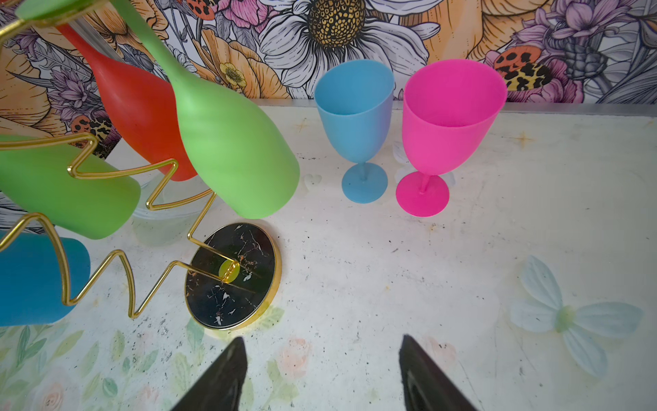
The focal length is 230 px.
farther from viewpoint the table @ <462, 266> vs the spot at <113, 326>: The spot at <113, 326>.
